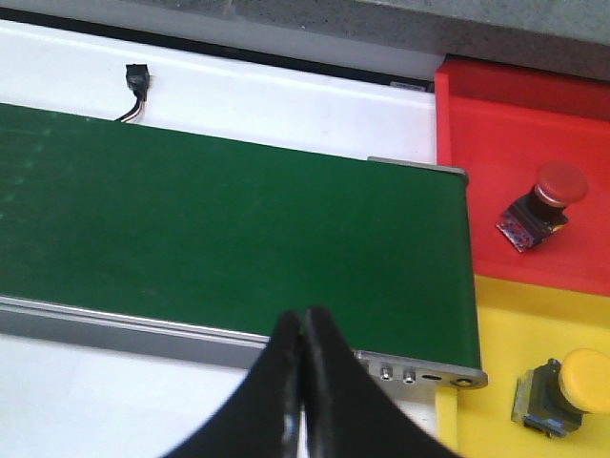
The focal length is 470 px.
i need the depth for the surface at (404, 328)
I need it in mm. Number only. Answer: 287
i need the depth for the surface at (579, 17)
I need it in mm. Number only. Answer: 451
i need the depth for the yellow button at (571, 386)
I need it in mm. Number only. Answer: 273
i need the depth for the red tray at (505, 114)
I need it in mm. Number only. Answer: 503
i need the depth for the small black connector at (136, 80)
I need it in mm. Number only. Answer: 467
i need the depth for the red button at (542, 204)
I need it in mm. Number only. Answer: 365
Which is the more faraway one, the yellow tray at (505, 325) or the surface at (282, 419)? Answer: yellow tray at (505, 325)
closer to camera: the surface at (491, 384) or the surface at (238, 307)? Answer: surface at (238, 307)
